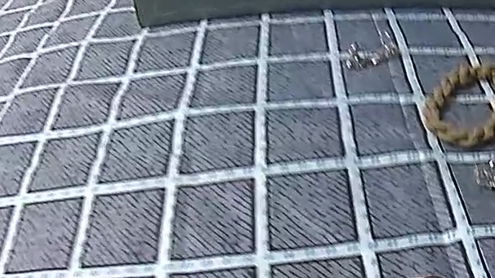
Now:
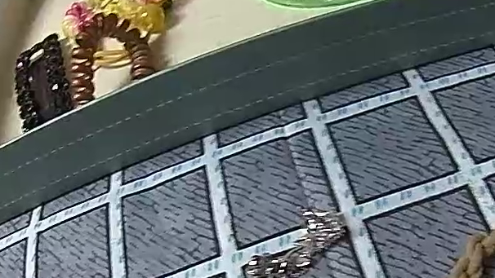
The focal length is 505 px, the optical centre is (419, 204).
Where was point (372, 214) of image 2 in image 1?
[414, 52]
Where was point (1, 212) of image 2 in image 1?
[180, 14]
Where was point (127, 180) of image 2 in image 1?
[273, 17]
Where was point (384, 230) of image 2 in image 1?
[419, 59]
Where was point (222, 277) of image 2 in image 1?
[327, 60]
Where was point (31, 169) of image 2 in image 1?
out of view
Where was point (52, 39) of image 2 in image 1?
out of view
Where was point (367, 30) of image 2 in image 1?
out of view
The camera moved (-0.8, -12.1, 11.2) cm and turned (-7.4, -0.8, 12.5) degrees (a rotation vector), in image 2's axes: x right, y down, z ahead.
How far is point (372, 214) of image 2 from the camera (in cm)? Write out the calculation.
Same point in image 1: (414, 52)
Lens distortion: too large to triangulate
Depth by eye: about 15.0 cm
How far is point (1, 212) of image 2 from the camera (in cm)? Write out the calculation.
Same point in image 1: (180, 14)
Lens distortion: too large to triangulate
Depth by eye: about 14.6 cm
